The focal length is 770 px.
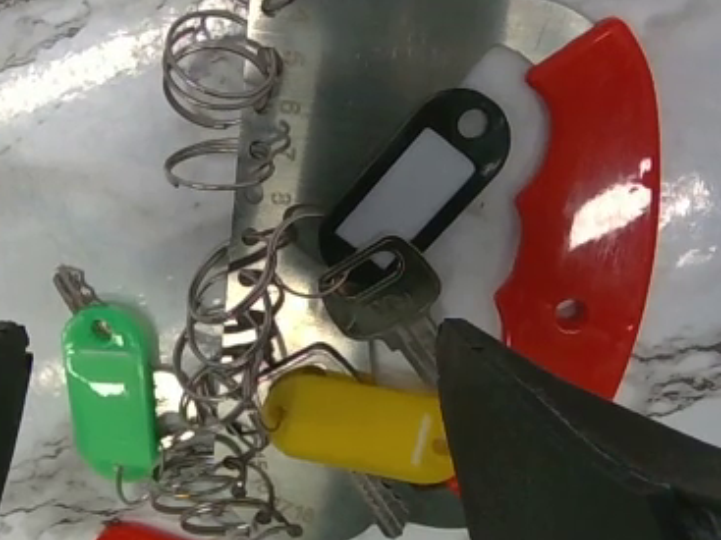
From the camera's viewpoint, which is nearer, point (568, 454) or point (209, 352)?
point (568, 454)

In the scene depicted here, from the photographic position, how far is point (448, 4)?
0.156 m

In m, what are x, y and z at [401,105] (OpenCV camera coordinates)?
(0.008, -0.035, 0.163)

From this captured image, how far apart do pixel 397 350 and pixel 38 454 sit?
0.337 feet

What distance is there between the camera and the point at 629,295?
172 mm

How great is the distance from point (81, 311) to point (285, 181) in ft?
0.203

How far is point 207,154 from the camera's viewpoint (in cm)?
17.0

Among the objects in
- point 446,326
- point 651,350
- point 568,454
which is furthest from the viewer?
point 651,350

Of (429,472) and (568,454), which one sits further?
(429,472)

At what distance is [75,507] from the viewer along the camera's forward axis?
0.207m

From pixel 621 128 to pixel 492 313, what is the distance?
48mm

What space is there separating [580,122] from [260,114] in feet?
0.217

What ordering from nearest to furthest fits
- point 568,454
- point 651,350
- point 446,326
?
point 568,454
point 446,326
point 651,350

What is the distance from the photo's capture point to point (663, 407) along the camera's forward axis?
0.182 m

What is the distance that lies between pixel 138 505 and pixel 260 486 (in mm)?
36

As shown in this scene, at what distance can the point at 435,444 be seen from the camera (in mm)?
182

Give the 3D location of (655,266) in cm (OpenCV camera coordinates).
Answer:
(6.1, -0.1, 17.2)

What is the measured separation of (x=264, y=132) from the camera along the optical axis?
0.550 ft

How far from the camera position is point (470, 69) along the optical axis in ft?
0.525

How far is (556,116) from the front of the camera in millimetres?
161

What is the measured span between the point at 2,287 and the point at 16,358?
0.057 metres

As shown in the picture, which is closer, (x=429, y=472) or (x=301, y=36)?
(x=301, y=36)

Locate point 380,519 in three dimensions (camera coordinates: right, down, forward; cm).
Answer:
(0.4, 6.1, 19.5)
